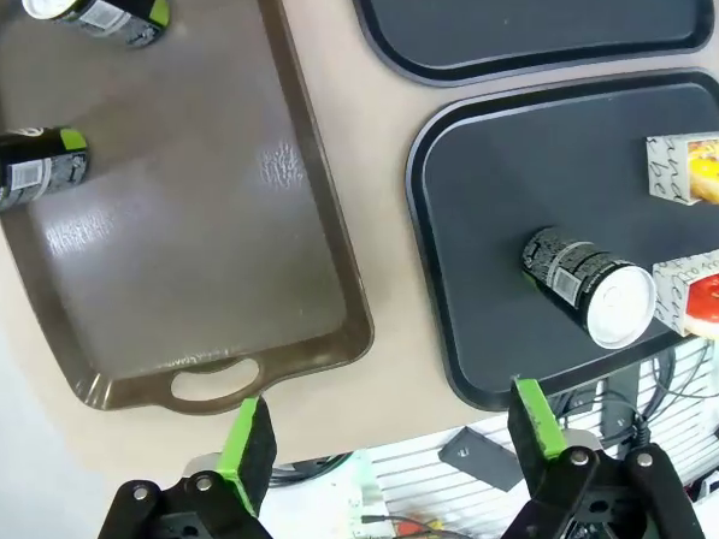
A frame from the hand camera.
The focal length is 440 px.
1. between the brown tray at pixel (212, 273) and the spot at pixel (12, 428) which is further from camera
the spot at pixel (12, 428)
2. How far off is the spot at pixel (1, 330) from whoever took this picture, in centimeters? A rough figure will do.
34 centimeters
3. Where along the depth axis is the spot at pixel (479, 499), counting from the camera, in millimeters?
618 millimeters
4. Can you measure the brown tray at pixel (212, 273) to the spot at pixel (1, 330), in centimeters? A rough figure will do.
27 centimeters
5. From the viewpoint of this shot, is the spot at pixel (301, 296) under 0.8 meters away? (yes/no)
yes
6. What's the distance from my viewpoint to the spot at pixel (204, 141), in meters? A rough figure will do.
0.30 meters
